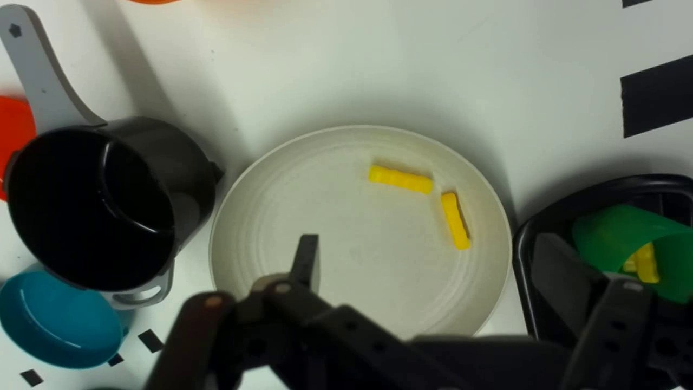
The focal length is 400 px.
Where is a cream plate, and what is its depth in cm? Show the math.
Pixel: (335, 227)
Edges: (229, 191), (511, 260)
Span in the image = sqrt((511 - 229)**2 + (260 - 191)**2) = 290 px
True span ~ 23.5 cm
Depth = focal length * true span / span in the image = 400 * 23.5 / 290 = 32.4 cm
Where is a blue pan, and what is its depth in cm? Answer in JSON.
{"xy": [60, 319], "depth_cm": 39.4}
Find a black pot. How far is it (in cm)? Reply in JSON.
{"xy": [157, 143], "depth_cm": 27.1}
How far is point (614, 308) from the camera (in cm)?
9.7
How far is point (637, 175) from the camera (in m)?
0.309
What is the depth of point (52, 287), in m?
0.379
